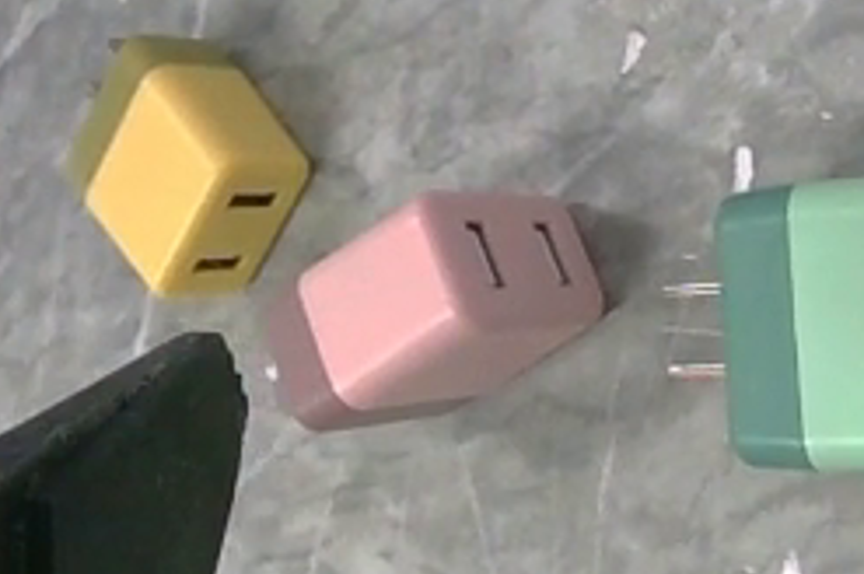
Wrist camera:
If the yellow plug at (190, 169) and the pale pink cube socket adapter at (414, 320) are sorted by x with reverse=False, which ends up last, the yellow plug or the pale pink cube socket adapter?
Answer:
The pale pink cube socket adapter
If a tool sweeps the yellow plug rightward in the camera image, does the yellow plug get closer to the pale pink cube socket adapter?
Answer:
Yes
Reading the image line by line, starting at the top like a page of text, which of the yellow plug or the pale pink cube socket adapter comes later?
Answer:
The pale pink cube socket adapter
